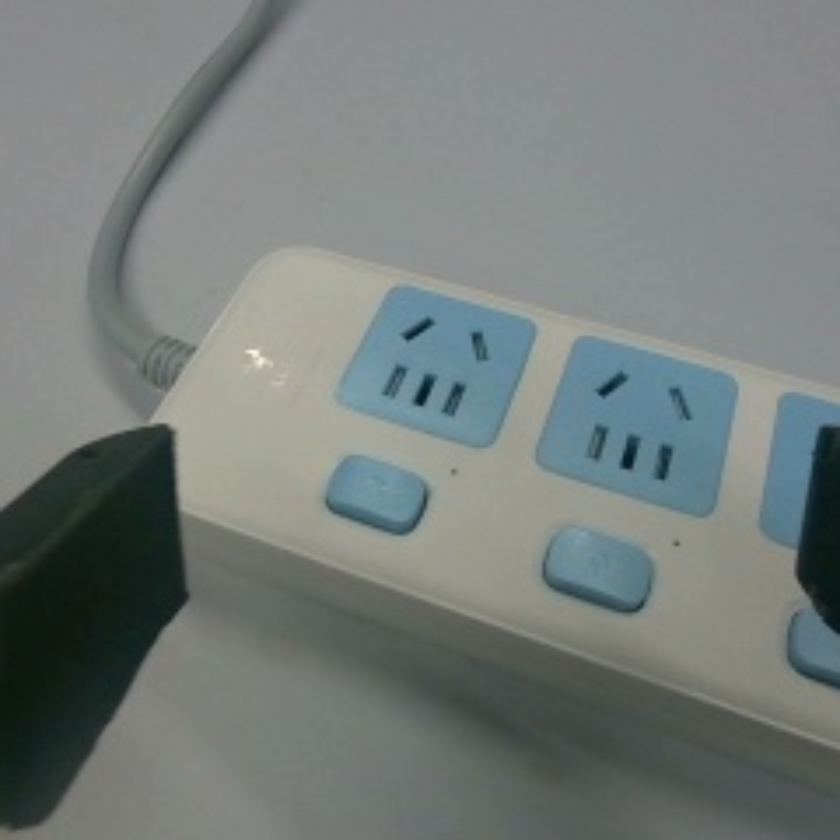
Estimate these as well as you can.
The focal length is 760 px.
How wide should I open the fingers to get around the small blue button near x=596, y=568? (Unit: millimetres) 12 millimetres.
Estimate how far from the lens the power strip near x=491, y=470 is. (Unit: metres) 0.145 metres.
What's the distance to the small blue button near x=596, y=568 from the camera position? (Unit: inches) 5.2 inches.
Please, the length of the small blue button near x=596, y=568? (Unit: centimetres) 1.7 centimetres.
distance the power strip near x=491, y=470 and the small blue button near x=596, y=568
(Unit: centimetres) 2.7 centimetres.
